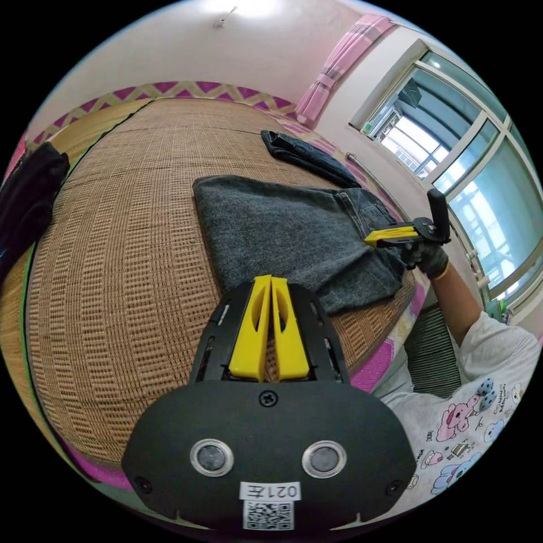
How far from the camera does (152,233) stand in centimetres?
23.1

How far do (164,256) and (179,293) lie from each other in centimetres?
7.2

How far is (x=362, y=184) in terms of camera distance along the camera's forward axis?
2.954 feet

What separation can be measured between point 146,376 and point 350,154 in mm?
2062

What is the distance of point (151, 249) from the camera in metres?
0.221

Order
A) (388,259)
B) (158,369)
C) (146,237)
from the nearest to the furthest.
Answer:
(158,369) → (146,237) → (388,259)

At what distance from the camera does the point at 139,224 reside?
227mm

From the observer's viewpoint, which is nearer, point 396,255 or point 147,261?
point 147,261

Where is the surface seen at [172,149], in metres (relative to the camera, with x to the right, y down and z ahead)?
(-0.327, -0.413, 0.352)

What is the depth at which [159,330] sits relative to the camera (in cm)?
18.1

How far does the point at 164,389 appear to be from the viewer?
147mm

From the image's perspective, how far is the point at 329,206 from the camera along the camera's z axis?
0.433m

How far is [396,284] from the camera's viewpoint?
1.338ft

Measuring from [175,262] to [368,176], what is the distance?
1.688 m

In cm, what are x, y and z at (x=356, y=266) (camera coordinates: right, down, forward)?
(20.8, -2.5, 36.9)

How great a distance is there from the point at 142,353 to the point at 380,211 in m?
0.914

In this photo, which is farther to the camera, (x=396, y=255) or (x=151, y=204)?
(x=396, y=255)

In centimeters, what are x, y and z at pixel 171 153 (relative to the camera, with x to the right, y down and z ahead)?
(-31.5, -38.1, 34.0)

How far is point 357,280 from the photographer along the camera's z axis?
0.351 metres

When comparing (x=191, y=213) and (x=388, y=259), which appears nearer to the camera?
(x=191, y=213)

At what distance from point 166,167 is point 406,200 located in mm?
1700

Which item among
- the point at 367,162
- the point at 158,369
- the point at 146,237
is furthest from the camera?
the point at 367,162

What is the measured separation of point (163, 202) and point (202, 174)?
14.1 cm
